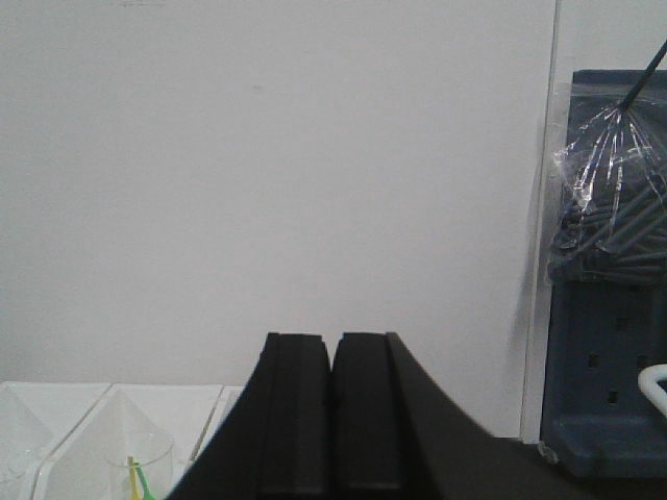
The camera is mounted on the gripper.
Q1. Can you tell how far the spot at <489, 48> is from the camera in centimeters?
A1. About 69.7 centimetres.

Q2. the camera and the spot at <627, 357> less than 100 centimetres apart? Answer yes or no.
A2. Yes.

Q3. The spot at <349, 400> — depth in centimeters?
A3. About 9.1 centimetres.

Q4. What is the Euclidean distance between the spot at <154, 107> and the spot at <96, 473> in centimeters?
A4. About 48.4 centimetres.

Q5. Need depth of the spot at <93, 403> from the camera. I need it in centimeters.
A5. About 69.9 centimetres.

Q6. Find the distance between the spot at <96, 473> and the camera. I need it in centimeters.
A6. About 65.1 centimetres.

